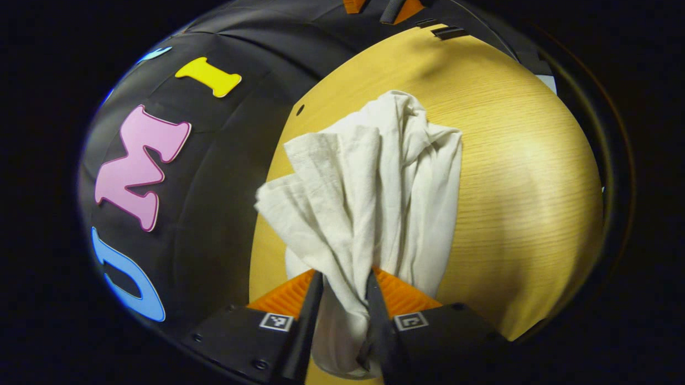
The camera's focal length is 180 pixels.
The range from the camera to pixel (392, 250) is 12.5 centimetres.
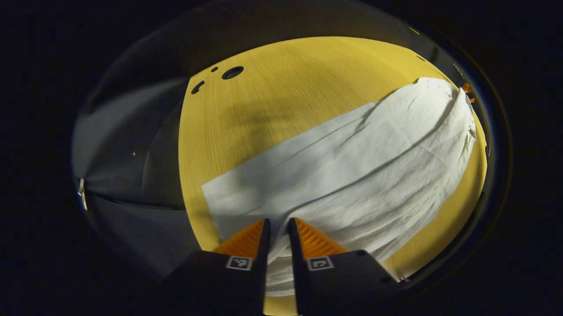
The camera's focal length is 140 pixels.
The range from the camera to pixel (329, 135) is 15.9 centimetres.
